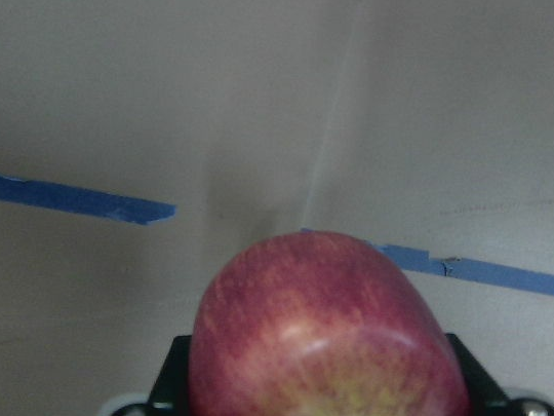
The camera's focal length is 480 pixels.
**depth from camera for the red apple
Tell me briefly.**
Around 13.7 cm.

